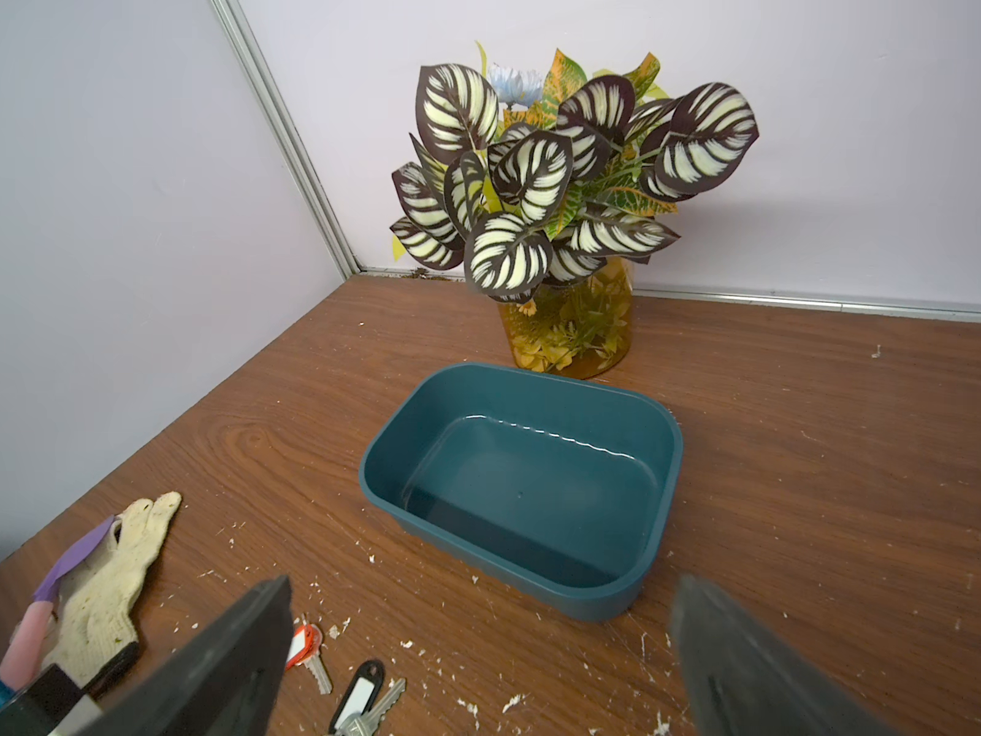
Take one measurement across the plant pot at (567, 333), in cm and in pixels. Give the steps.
True span: about 13.3 cm
Edges: (511, 352), (630, 306)
Span in the image = sqrt((630 - 511)^2 + (352 - 306)^2) = 128 px
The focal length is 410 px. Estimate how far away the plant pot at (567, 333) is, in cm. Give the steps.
Depth = focal length * true span / span in the image = 410 * 13.3 / 128 = 42.6 cm
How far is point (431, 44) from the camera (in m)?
0.526
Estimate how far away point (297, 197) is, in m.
0.791
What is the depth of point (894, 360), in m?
0.377
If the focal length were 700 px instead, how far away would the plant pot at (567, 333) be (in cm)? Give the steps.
Depth = focal length * true span / span in the image = 700 * 13.3 / 128 = 72.7 cm
